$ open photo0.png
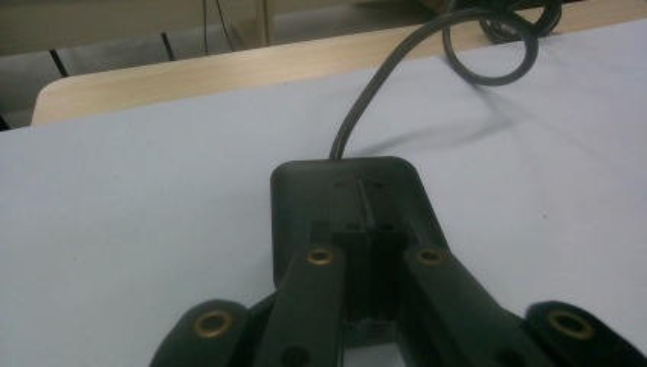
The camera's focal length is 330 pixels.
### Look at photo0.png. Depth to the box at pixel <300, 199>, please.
Around 100mm.

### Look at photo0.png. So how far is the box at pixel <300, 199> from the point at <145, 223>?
approx 123mm

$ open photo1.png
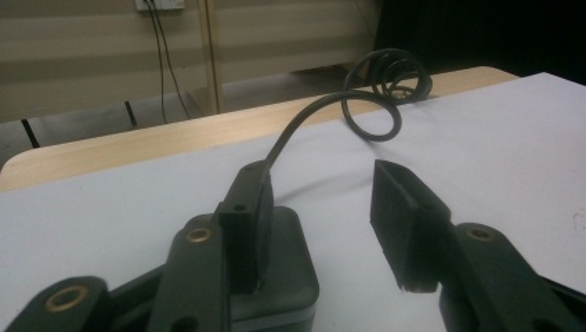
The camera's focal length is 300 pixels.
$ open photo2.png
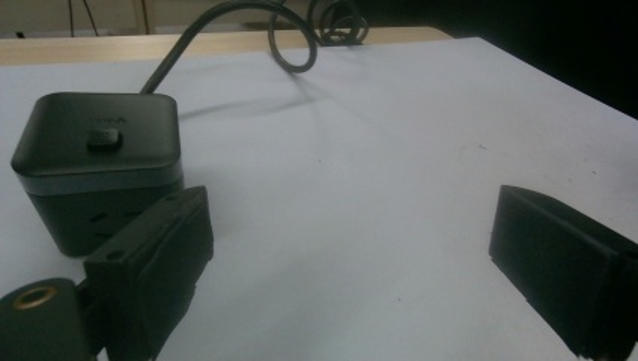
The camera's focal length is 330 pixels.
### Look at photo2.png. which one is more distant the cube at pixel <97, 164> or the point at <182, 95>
The point at <182, 95>, by depth.

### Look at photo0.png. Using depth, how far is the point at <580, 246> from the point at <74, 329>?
About 259mm apart.

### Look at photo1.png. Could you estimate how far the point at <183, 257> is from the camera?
64mm, roughly.

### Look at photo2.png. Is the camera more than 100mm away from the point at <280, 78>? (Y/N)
Y

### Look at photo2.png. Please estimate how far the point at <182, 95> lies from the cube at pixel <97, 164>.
Around 160mm, point to point.

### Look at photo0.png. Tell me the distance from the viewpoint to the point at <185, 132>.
Close to 229mm.

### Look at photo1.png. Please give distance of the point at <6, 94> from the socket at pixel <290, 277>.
That's roughly 1408mm.

